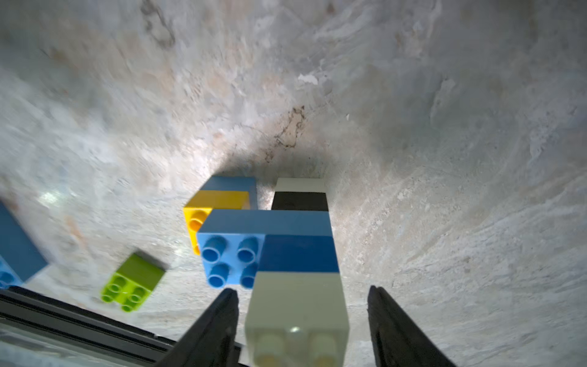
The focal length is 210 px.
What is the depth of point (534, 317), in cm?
24.1
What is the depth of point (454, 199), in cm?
16.4
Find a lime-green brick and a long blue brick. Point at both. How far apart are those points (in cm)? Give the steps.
Lime-green brick: pixel (133, 282), depth ≈ 16.6 cm
Long blue brick: pixel (302, 254), depth ≈ 8.7 cm
Gap in the image plane ≈ 14.4 cm
Depth gap = 16.6 - 8.7 = 7.9 cm
Distance = √(gap in the image plane² + depth gap²) = √(14.4² + 7.9²) = 16.4 cm
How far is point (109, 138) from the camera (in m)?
0.134
